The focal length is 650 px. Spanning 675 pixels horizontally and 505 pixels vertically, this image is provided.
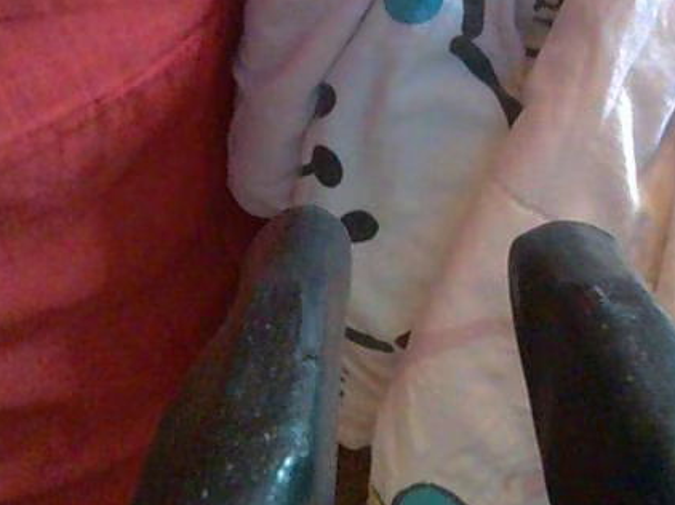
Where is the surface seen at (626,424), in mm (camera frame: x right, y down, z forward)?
(27, 16, 60)

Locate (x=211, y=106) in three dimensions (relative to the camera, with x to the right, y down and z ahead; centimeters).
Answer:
(-6.2, -7.3, 32.3)

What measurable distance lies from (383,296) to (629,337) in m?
0.273

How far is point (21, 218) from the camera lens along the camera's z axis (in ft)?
0.850

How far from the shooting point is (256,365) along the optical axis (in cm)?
6.4

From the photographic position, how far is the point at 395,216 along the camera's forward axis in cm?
31.7

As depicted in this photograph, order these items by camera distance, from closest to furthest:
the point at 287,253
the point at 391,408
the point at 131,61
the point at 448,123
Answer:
the point at 287,253, the point at 131,61, the point at 448,123, the point at 391,408

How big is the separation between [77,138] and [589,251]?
22.0cm

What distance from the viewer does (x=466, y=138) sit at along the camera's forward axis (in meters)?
0.286

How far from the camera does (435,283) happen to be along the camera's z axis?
0.952 feet

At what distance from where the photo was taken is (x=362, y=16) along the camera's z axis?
0.287 m

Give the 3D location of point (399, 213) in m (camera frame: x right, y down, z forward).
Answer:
(0.030, -0.019, 0.315)

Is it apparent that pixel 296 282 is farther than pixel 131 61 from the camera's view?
No

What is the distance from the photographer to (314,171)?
337 millimetres

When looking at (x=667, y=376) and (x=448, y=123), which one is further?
(x=448, y=123)

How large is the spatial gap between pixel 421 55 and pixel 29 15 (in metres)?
0.157

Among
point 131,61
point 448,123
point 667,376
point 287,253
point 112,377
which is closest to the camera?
point 667,376

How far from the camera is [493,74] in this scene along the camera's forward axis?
0.908ft

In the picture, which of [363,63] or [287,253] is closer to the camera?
[287,253]

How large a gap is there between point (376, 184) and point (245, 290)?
24.5 cm

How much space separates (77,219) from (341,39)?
0.140 metres

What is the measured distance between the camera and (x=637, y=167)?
9.59 inches

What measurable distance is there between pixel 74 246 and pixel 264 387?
258 millimetres
